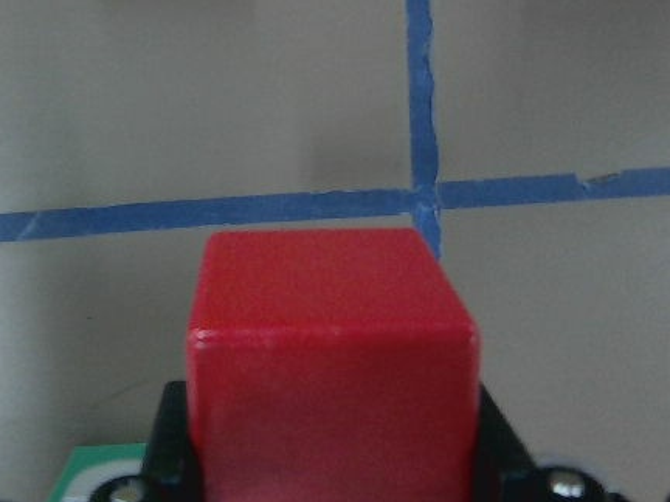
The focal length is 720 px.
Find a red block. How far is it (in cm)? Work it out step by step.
Position in the image: (334, 336)
Edges: (189, 379), (476, 379)
Size in pixels = 476 - 189 = 287 px
True size: about 5.0 cm
Distance = focal length * true size / size in pixels = 720 * 5.0 / 287 = 12.5 cm
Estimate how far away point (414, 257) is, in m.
0.150
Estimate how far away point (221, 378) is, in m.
0.124
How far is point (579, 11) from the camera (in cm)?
25.2
